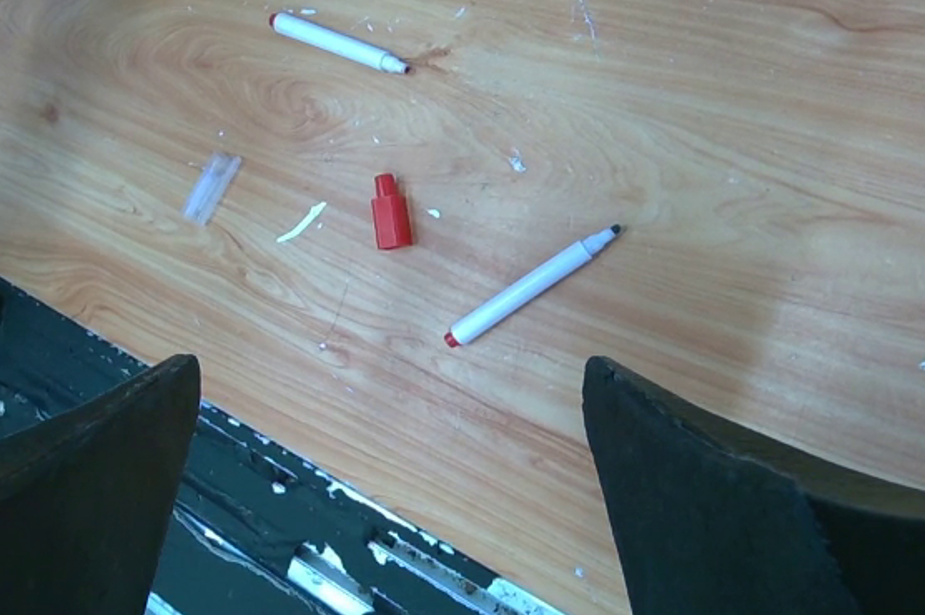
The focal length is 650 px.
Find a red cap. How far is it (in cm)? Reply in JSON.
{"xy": [390, 205], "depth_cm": 29.1}
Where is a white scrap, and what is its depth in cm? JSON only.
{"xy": [320, 206], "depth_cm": 32.1}
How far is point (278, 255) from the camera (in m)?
0.331
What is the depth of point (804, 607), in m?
0.070
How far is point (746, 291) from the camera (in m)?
0.239
